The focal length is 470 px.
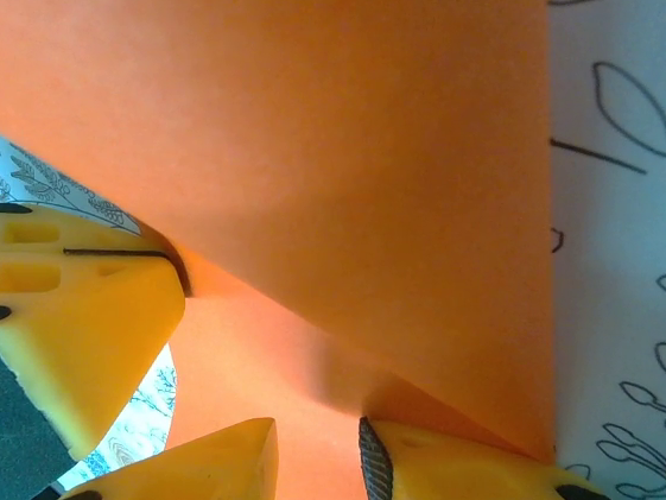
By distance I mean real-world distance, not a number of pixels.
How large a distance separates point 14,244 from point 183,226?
1.35 inches

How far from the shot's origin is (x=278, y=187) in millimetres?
74

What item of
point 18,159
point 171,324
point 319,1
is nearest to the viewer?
point 319,1

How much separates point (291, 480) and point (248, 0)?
0.110 metres

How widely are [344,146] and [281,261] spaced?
0.026 metres

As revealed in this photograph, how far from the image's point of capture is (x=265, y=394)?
10.8 centimetres

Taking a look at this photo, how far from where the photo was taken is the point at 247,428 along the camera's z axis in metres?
0.082

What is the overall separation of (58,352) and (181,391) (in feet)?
0.213

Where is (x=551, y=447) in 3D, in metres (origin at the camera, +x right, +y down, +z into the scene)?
(0.032, 0.029, 0.068)

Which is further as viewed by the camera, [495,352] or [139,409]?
[139,409]

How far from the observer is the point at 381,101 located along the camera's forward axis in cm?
5.9

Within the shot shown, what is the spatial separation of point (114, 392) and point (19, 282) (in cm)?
2.8

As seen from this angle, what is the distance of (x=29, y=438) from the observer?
3.13 inches

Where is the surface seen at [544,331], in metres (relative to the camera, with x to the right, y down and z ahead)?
(0.027, 0.011, 0.061)

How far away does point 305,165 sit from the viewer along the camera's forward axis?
7.0 centimetres

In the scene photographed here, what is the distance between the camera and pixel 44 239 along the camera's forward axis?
10.3cm

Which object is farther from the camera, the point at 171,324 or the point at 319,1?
the point at 171,324

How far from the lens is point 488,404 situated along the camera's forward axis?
70 mm

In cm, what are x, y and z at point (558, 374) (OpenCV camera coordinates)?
(3.0, 1.7, 6.2)

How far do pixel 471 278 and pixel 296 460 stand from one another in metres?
0.075

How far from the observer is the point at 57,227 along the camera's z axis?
102 mm

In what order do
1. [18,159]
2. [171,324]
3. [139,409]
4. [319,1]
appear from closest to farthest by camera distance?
1. [319,1]
2. [171,324]
3. [18,159]
4. [139,409]
